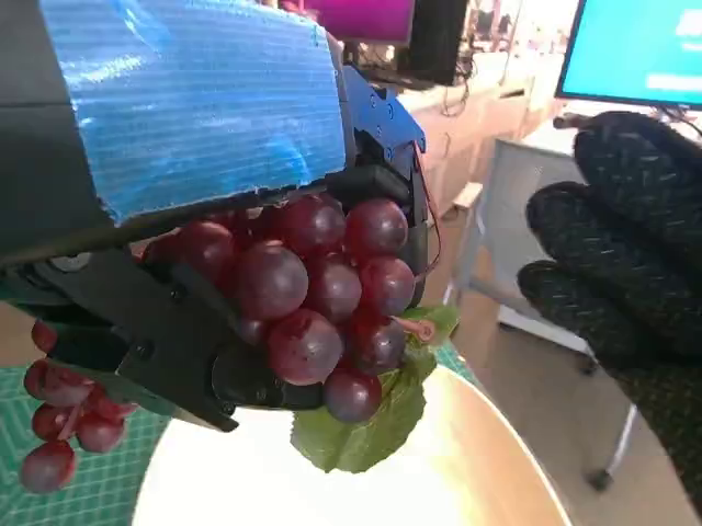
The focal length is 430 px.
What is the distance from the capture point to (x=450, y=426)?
0.328 meters

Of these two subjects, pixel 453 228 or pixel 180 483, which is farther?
pixel 453 228

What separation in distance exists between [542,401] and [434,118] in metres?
1.349

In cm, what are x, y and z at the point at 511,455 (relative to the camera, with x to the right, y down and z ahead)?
(10.9, 12.8, 28.7)

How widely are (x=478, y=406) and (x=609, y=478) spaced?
1214mm

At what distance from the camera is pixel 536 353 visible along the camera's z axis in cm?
171.4

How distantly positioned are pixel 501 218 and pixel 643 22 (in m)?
0.606

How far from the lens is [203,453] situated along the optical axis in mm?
282

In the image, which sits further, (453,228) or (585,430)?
(453,228)

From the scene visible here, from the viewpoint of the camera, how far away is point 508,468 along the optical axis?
28.7 centimetres

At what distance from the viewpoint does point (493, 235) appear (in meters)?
1.080

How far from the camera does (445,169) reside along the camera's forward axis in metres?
2.456

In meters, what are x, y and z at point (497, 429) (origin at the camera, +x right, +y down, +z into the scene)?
(0.104, 0.115, 0.300)

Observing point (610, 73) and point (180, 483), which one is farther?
point (610, 73)

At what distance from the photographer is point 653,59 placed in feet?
3.559

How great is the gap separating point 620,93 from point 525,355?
0.987 meters

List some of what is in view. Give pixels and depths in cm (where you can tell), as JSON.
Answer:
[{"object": "grapes", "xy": [317, 296]}, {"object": "mat", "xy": [78, 493], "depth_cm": 28.4}, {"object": "pale plate", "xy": [439, 471], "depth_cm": 31.7}, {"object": "green leaf", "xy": [372, 423]}]

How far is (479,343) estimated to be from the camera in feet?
5.711
